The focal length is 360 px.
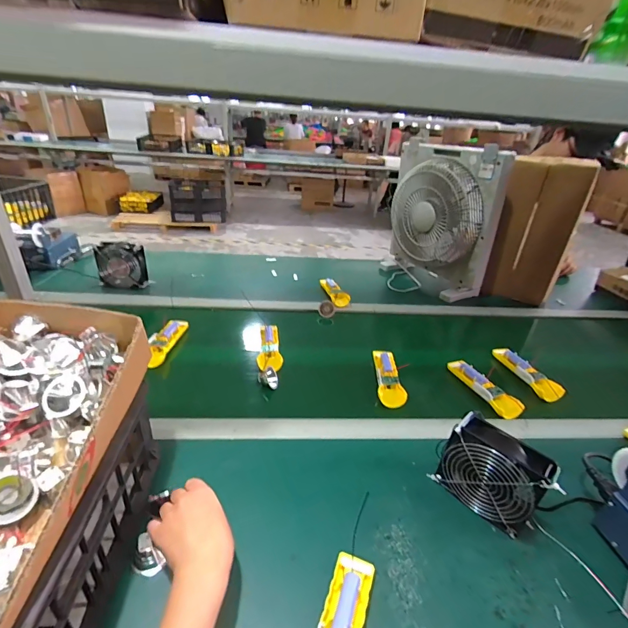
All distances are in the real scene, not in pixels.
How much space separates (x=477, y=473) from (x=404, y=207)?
2.840 ft

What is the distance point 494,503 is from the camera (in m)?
0.470

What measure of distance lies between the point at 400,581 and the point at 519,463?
199mm

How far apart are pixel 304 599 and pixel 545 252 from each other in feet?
3.272

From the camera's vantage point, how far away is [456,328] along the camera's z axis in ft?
3.431

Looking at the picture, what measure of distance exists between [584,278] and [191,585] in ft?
4.705

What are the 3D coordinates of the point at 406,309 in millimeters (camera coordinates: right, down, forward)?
(266, -13, 1029)

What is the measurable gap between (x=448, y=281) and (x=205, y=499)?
96.3 cm

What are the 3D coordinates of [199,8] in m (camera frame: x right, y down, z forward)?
(-0.117, -0.314, 0.366)

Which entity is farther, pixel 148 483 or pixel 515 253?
pixel 515 253

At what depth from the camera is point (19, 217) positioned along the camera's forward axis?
3.634 feet

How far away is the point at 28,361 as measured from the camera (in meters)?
0.430

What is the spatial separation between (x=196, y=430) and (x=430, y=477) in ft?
1.239

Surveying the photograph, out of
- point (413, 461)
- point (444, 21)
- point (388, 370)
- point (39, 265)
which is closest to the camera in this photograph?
point (444, 21)

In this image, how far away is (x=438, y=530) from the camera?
475mm

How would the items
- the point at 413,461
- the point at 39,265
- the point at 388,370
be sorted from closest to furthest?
the point at 413,461
the point at 388,370
the point at 39,265

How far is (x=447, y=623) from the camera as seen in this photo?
38.8 centimetres

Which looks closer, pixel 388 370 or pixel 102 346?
pixel 102 346

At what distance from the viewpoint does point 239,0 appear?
1.181 feet

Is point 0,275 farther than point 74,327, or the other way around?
point 0,275

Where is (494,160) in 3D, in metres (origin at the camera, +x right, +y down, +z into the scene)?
(0.456, -0.389, 0.903)

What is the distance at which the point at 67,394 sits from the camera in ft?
1.313

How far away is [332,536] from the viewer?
45.4 centimetres
